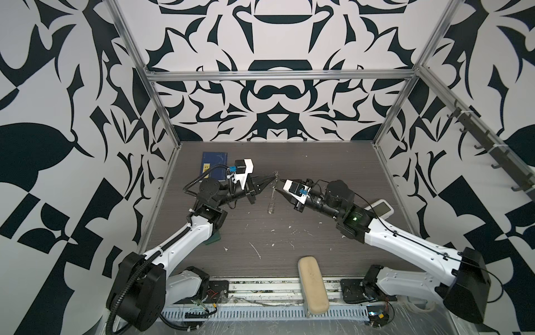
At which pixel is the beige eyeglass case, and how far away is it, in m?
(315, 299), 0.710 m
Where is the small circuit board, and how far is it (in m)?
(378, 316), 0.717 m
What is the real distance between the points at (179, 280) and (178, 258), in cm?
12.0
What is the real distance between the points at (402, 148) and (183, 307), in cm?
116.7
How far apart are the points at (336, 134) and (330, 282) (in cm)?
78.3
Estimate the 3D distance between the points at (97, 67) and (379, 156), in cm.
134.5
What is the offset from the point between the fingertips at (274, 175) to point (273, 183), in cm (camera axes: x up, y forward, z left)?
-2.6, 0.3, 0.3
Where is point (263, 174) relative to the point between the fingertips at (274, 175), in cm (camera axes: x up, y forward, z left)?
0.2, -1.4, 3.5
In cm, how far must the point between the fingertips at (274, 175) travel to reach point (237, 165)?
14.6
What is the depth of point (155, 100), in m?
1.021
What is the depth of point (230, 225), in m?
0.928
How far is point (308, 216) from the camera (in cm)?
95.0
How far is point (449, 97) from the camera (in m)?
0.752
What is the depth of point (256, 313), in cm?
71.6
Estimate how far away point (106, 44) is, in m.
0.764
